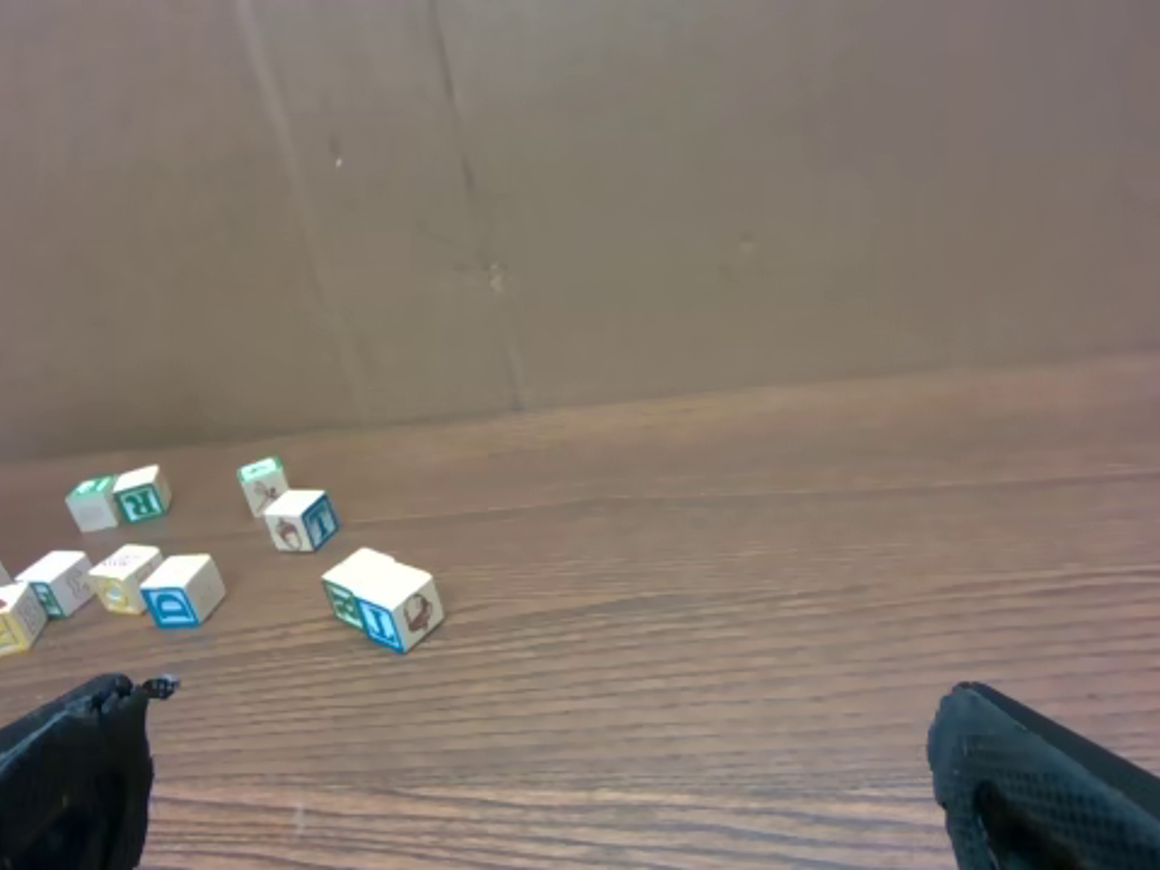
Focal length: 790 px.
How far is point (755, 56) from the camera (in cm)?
51.3
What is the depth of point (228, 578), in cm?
50.0
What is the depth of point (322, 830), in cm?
31.3
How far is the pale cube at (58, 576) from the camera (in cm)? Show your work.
Real size ≈ 3.6 cm
Edges: (44, 559), (81, 603)
Size in the image = sqrt((81 - 44)^2 + (603 - 559)^2) = 57 px
Distance from the camera = focal length * real size / size in the image = 790 * 3.6 / 57 = 49.9 cm
